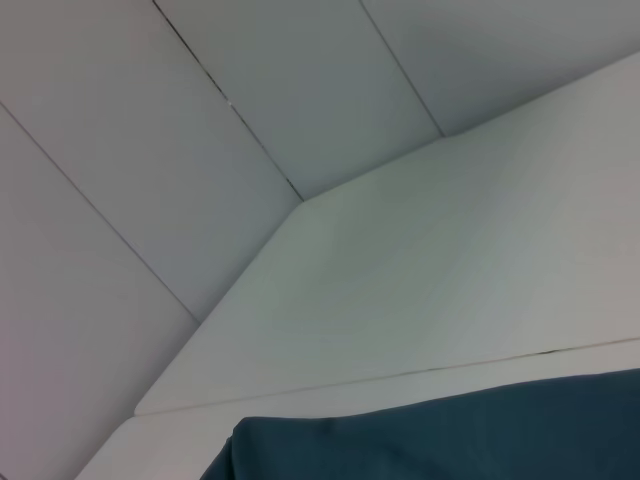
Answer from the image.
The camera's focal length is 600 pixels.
The distance from the camera to the pale panelled wall at pixel 151,150 is 111 centimetres.
Seen from the camera, the spot at 369,104 lies at a depth of 109 centimetres.
Between the spot at 191,277 and the spot at 540,118, the object deeper in the scene is the spot at 191,277.
Comparing the spot at 543,33 and the spot at 299,142, the more distant object is the spot at 299,142.
In this image, the depth of the spot at 441,179 is roughly 92 centimetres.
The spot at 20,253 lies at roughly 93 centimetres from the camera.
The pale panelled wall at pixel 151,150 and the spot at 543,33 are 68 centimetres apart.
